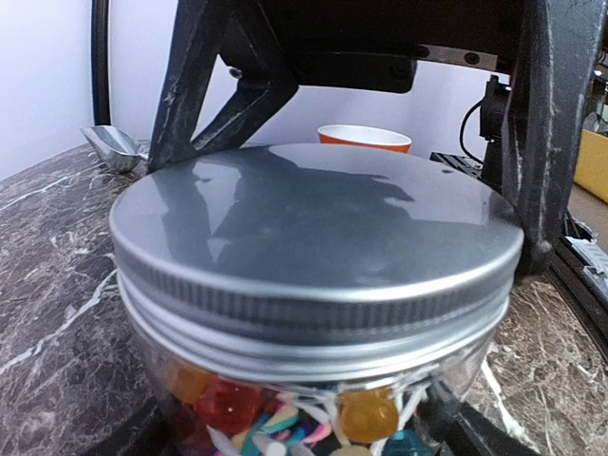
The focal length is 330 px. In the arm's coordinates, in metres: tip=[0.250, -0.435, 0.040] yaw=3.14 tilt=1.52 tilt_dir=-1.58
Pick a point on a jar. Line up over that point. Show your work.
Jar: at (315, 289)
Going straight down, the gripper lands at: (303, 402)
Error right in the picture ~ -0.004 m
Error up in the picture ~ -0.028 m (measured parallel to the ground, though from here the point appears above the landing spot)
Picture right, in the arm's axes = (cos(yaw), sin(yaw)) = (cos(3.14), sin(3.14)) = (-1.000, 0.002)
Picture up, in the arm's axes = (-sin(yaw), cos(yaw)) = (-0.002, -1.000)
Move = error right * picture right + error up * picture up = -0.004 * (-1.000, 0.002) + (-0.028) * (-0.002, -1.000) = (0.004, 0.028) m
Target = tip + move = (0.250, -0.435) + (0.004, 0.028) = (0.254, -0.407) m
Length of the move = sqrt(0.004**2 + 0.028**2) = 0.028 m
Lined up already (within 0.02 m)? 0.028 >= 0.02, so no
